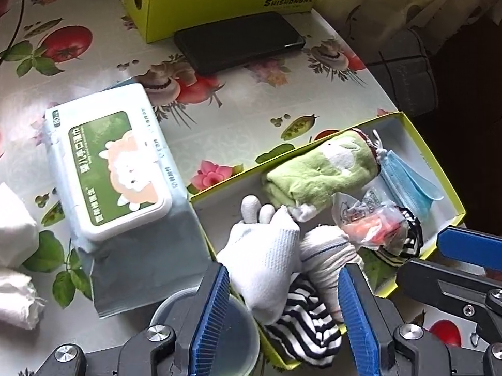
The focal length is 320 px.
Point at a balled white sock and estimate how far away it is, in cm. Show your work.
Pixel: (327, 251)
Edge pixels: (313, 283), (358, 255)
Apparent size = √((358 - 313)² + (283 - 255)²) = 53 px
True size ≈ 4.4 cm
Depth = focal length · true size / apparent size = 320 · 4.4 / 53 = 26.6 cm
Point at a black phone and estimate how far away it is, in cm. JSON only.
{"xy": [226, 43], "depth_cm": 35.0}
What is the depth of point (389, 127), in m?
0.388
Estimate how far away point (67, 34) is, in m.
0.290
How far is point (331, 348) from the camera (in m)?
0.212
